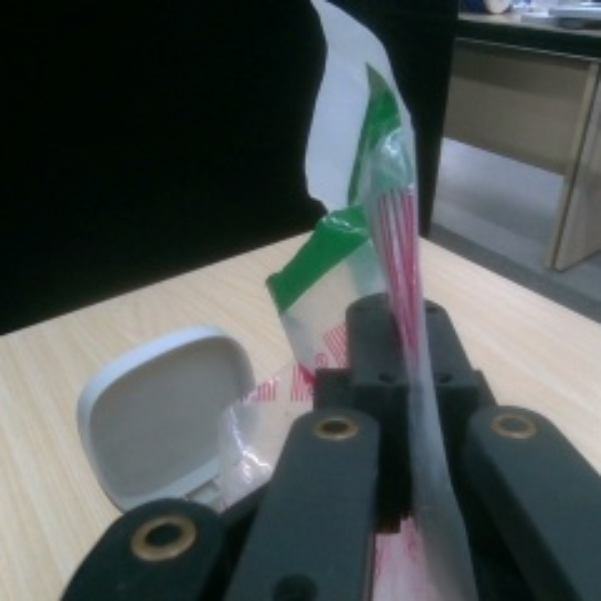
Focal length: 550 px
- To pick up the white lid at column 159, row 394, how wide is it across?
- 7.5 cm.
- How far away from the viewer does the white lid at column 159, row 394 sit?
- 21.9 cm.
